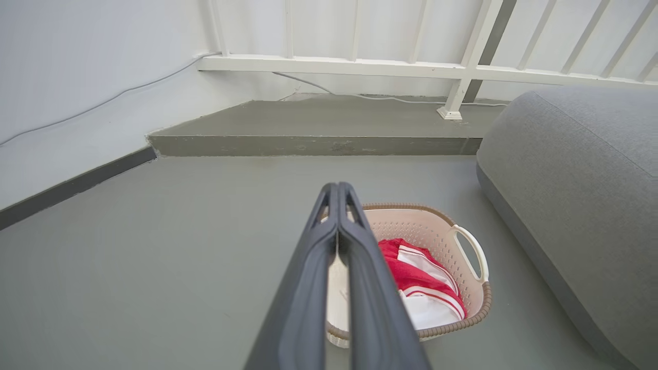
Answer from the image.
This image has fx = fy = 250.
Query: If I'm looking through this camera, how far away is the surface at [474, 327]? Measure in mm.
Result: approx. 455 mm
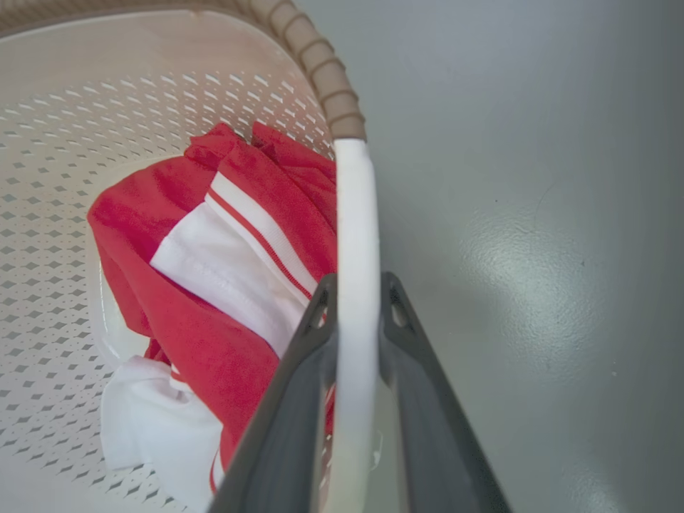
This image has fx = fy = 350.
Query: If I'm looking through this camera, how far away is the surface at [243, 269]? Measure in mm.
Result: approx. 167 mm
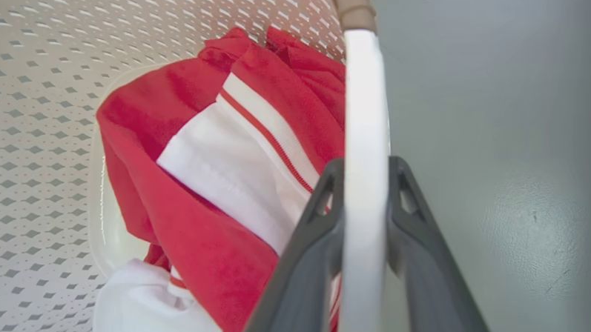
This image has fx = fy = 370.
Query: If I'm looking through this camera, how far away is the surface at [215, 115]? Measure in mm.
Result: approx. 185 mm
